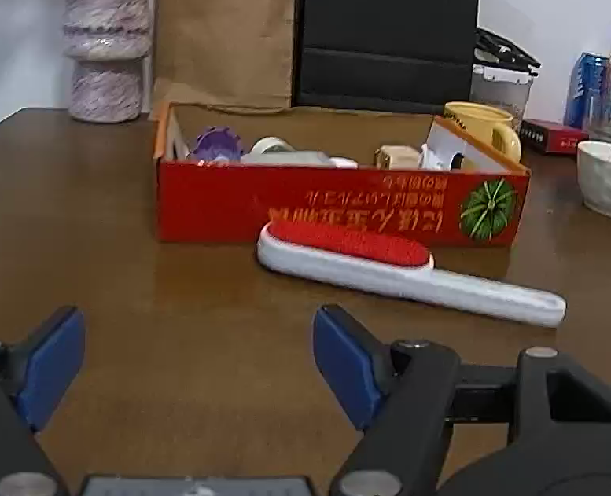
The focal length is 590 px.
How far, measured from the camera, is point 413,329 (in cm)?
38.9

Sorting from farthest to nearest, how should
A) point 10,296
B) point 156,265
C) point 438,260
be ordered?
point 438,260 → point 156,265 → point 10,296

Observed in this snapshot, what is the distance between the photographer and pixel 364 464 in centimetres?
7.1

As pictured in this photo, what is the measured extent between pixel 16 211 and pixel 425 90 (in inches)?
22.76

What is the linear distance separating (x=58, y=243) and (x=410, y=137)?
0.440 m

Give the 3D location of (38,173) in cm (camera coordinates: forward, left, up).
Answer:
(57.9, 28.5, 7.7)

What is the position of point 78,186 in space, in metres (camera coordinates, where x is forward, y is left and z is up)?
(0.560, 0.229, 0.060)

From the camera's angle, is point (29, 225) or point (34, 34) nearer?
point (29, 225)

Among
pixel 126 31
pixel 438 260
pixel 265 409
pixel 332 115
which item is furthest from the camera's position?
pixel 126 31

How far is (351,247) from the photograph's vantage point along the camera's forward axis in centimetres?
42.8

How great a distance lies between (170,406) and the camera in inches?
11.50

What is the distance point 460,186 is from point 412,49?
14.66 inches

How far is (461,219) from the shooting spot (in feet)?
1.662

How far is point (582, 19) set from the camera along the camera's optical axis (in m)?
0.899

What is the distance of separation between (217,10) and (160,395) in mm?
648

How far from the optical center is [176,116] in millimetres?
636

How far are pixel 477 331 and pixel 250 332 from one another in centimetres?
15.5

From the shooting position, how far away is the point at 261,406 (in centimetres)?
30.3

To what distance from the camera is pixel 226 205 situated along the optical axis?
0.457m

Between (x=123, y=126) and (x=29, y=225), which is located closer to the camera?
(x=29, y=225)

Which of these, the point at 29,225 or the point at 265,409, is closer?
the point at 265,409

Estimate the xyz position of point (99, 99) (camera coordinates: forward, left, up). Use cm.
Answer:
(78.1, 29.2, 21.0)

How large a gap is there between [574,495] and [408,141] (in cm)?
67.0
